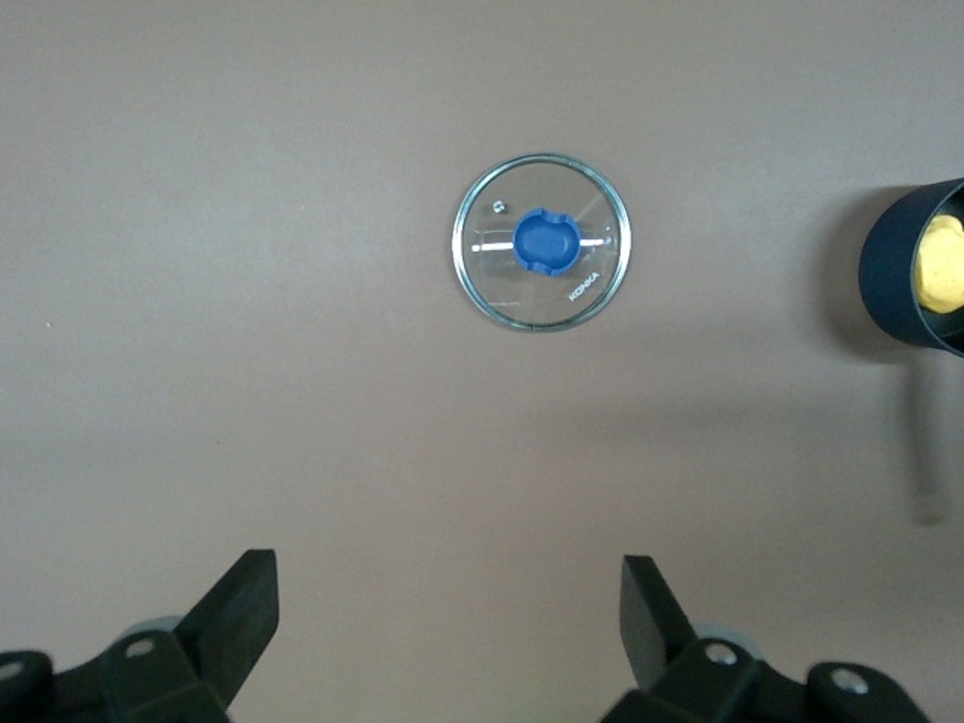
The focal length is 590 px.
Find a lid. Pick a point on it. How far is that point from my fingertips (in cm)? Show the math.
Where the fingertips would meet: at (450, 588), depth ≈ 16.4 cm
Lid: at (539, 237), depth ≈ 52.7 cm
Forward = object depth - fingertip depth = 52.7 - 16.4 = 36.3 cm
Right of the fingertips ≈ 5.8 cm
Down from the fingertips ≈ -18.0 cm
Straight-line distance = sqrt(forward^2 + right^2 + down^2) = sqrt(36.3^2 + 5.8^2 + (-18.0)^2) = 40.9 cm
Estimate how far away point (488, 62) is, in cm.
54.9
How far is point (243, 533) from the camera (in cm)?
62.2
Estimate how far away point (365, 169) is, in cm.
56.5
